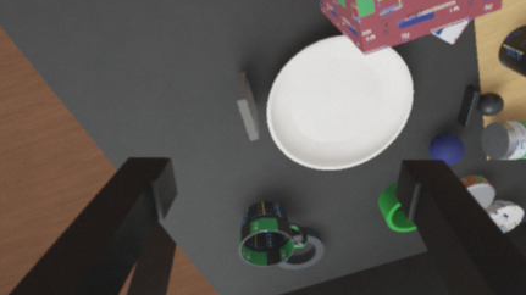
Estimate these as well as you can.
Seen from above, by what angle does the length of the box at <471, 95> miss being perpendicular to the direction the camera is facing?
About 84 deg
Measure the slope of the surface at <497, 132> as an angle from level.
About 90 deg
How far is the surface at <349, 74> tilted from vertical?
About 90 deg
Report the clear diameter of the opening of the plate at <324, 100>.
About 21.5cm
